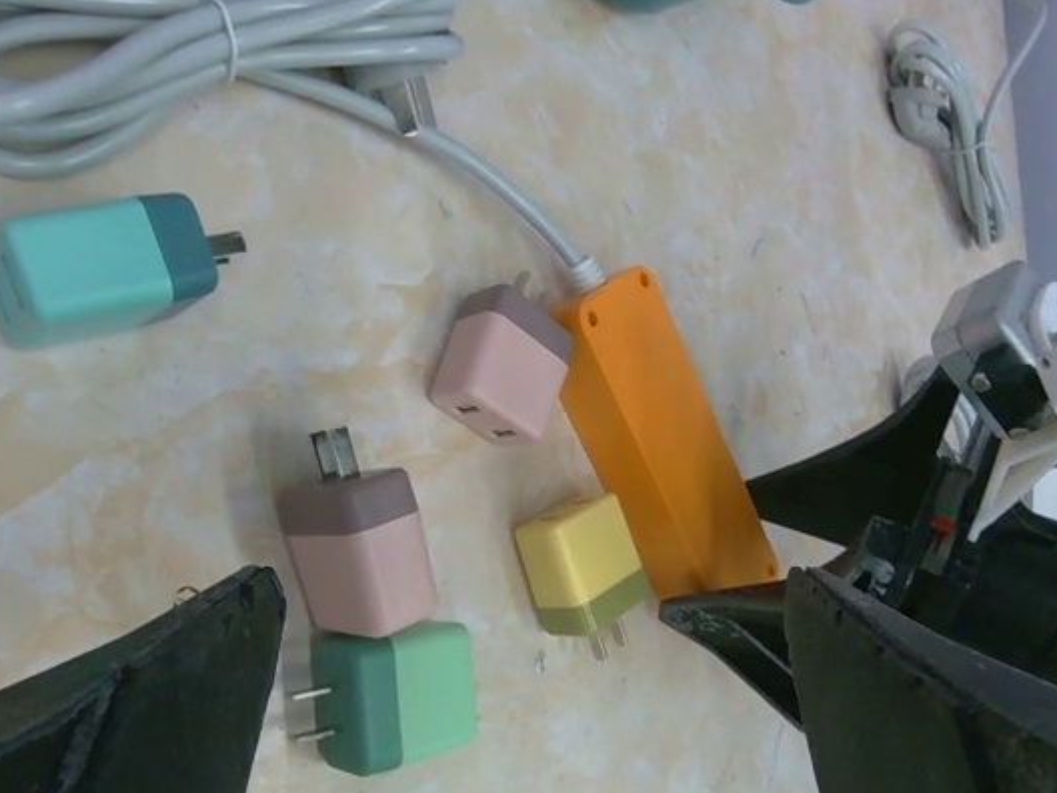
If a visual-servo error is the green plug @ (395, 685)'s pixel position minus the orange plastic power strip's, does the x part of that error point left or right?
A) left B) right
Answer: A)
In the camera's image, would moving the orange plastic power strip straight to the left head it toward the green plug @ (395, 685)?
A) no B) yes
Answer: B)
